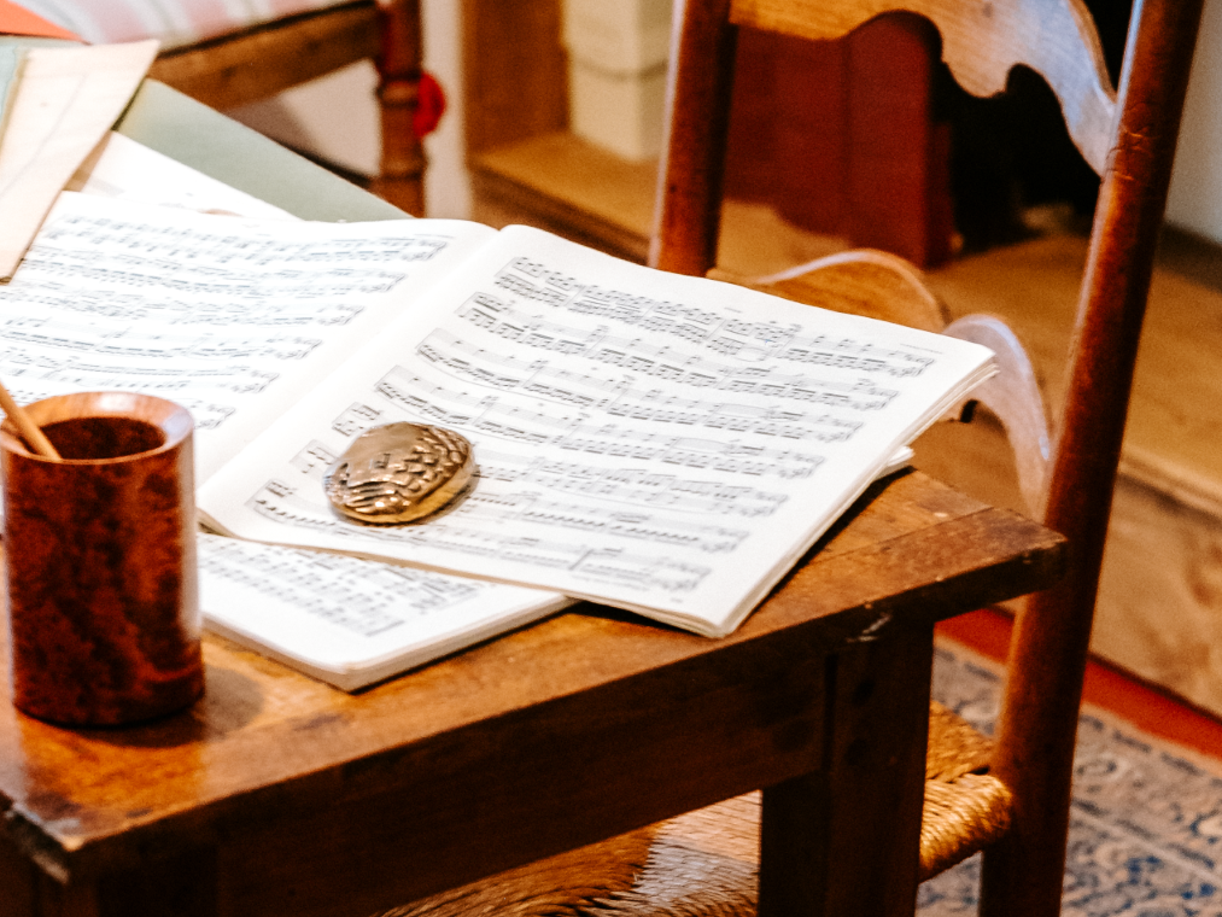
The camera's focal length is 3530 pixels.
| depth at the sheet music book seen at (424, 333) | 1.3 m |
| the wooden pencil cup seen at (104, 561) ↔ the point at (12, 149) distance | 0.5 m |
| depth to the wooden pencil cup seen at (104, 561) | 1.1 m |
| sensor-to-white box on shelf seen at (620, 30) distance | 2.9 m |
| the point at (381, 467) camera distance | 1.2 m |
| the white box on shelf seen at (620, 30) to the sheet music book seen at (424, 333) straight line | 1.6 m |
